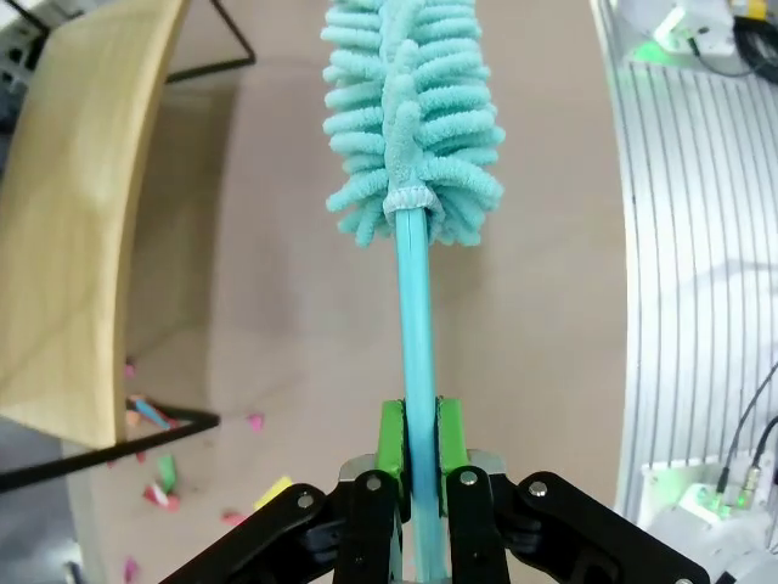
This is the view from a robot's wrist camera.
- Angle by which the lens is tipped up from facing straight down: 10°
